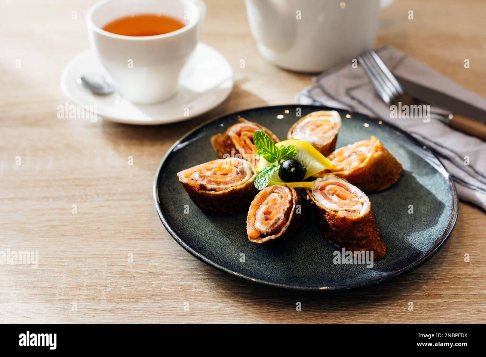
how far the amber tea in cup located at (143,25) from the speckled ceramic plate located at (309,243)
Tell me briefly.
approx 29.7 cm
Where along the depth axis is the amber tea in cup, counting from the camera? Tell me briefly.
The camera is 71.7 cm from the amber tea in cup.
What's the range from the camera to the mint leaf sprig? Tell me briefly.
Looks like 58.6 cm.
please estimate depth for the speckled ceramic plate located at (309,243)
Tell me briefly.
Looks like 55.9 cm.
